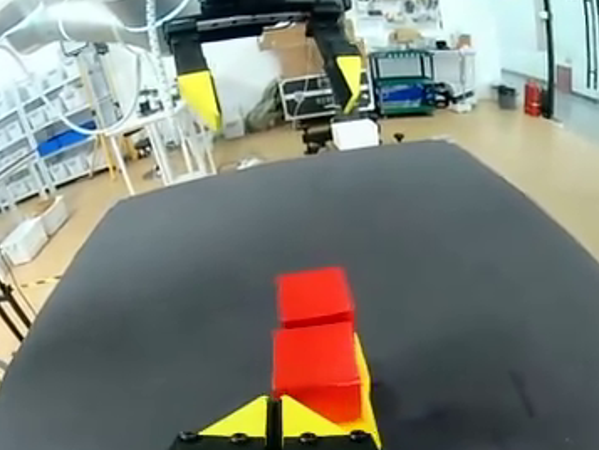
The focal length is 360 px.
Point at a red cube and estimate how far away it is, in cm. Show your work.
Location: (312, 296)
Opposite edges: (277, 301), (349, 293)
Size in the image = sqrt((349 - 277)**2 + (301 - 293)**2) = 72 px
True size ~ 3.1 cm
Distance from the camera = focal length * true size / size in the image = 360 * 3.1 / 72 = 15.5 cm
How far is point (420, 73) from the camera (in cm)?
347.7
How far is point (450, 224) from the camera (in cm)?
38.5
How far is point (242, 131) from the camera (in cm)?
383.4
